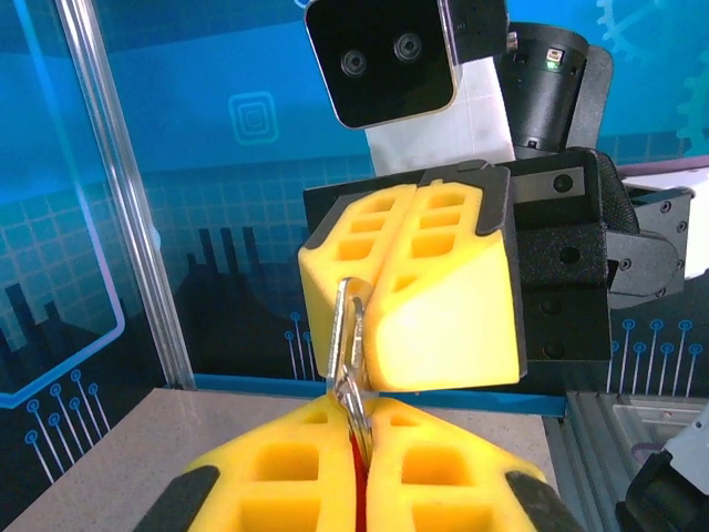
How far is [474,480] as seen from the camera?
62mm

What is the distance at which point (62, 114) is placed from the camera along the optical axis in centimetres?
65.0

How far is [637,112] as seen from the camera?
0.543m

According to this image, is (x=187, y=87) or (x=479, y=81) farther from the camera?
(x=187, y=87)

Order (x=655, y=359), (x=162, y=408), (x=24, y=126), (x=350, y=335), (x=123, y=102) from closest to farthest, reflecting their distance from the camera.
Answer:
(x=350, y=335) < (x=24, y=126) < (x=655, y=359) < (x=123, y=102) < (x=162, y=408)

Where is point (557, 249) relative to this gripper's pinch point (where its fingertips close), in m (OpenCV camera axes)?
(0.063, -0.039, 0.044)

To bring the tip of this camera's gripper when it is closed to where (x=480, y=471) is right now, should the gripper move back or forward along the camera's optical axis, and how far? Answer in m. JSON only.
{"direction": "back", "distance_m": 0.030}

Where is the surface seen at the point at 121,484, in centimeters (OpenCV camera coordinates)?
(-33.5, 31.5, 61.2)

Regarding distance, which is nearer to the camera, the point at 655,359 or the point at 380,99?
the point at 380,99

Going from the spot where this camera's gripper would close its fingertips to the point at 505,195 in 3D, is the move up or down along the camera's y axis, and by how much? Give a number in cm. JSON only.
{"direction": "up", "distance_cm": 5.1}

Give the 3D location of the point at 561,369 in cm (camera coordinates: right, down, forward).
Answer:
(33.3, 16.8, 69.0)

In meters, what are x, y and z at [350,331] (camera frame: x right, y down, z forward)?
(-0.001, 0.012, 0.080)

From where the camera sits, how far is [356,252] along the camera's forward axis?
0.350 ft

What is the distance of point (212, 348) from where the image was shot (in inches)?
33.77

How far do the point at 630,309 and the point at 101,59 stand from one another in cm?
90.1

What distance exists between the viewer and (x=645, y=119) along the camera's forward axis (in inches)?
21.39

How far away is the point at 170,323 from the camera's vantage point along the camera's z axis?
0.834 metres

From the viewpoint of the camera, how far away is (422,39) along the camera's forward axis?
0.418ft

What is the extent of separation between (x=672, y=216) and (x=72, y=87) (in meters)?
0.792

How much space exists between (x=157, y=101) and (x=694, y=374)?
0.934 metres

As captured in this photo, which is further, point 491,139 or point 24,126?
point 24,126

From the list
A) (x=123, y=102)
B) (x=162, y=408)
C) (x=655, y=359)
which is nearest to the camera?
(x=655, y=359)

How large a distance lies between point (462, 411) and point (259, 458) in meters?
0.678

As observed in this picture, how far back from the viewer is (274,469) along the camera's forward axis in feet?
0.237

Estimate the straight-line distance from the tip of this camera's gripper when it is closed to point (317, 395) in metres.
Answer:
0.729

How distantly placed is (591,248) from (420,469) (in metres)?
0.096

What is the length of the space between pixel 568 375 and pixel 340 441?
72.5 centimetres
